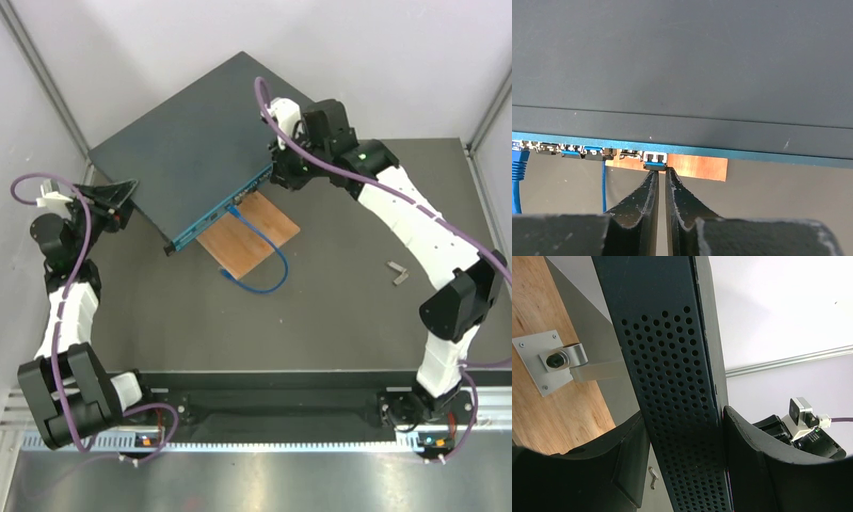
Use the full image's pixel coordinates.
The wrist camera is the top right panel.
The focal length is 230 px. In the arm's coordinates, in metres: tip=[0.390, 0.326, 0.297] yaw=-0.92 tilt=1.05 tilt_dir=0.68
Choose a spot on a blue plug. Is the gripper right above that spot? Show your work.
Blue plug: at (517, 162)
Spot straight below the gripper: (662, 171)
Error right in the picture ≈ -0.103 m
Error up in the picture ≈ 0.005 m
Picture right, in the arm's axes = (cos(yaw), sin(yaw)) = (cos(-0.92), sin(-0.92)) = (0.606, -0.796)
Picture up, in the arm's axes = (-sin(yaw), cos(yaw)) = (0.796, 0.606)
Move = error right × picture right + error up × picture up = -0.103 × (0.606, -0.796) + 0.005 × (0.796, 0.606) = (-0.058, 0.085) m
New position = tip + move = (0.390, 0.326) + (-0.058, 0.085) = (0.332, 0.411) m
Distance to move = √((-0.058)² + 0.085²) = 0.103 m
Lined up (within 0.02 m)? 0.103 ≥ 0.02, so no
